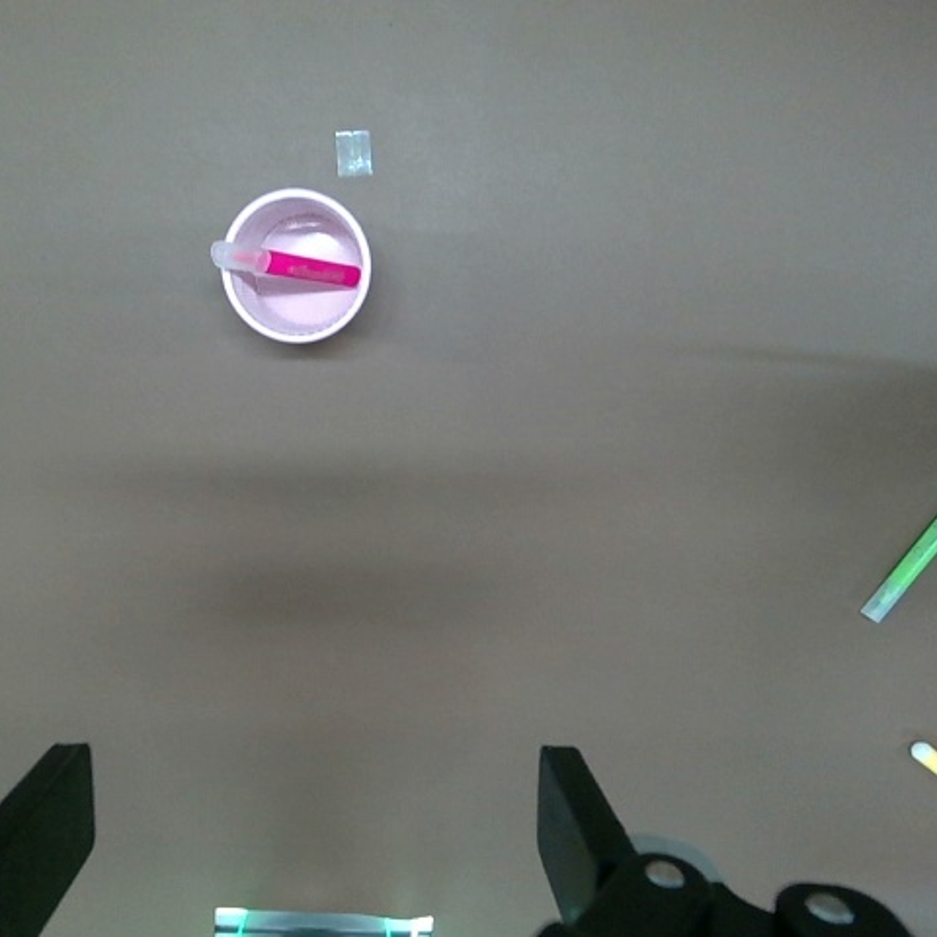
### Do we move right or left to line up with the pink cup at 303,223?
left

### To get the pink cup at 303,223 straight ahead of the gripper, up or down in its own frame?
up

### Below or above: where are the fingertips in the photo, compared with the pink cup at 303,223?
below

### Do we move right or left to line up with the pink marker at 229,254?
left

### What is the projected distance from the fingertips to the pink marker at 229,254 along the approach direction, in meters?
0.291 meters

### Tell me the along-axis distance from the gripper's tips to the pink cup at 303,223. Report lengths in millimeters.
382 millimeters

